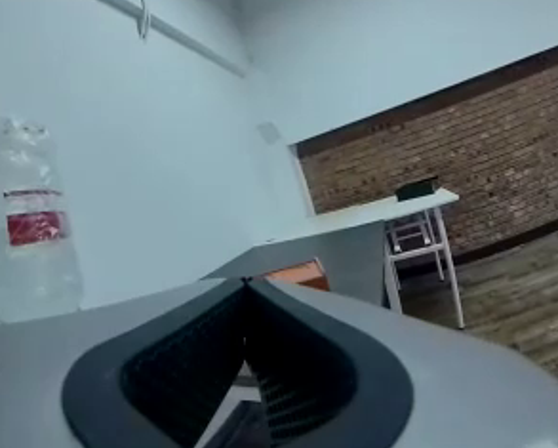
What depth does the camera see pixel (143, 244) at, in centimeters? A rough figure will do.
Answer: Roughly 101cm from the viewpoint.
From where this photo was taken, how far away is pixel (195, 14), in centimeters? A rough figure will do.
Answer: Somewhere near 150cm.
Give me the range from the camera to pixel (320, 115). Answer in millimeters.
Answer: It's 2145mm away.
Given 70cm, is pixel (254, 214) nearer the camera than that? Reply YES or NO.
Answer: NO.
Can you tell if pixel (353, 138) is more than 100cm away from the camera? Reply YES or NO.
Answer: YES.
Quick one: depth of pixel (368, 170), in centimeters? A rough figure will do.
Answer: The depth is 222cm.
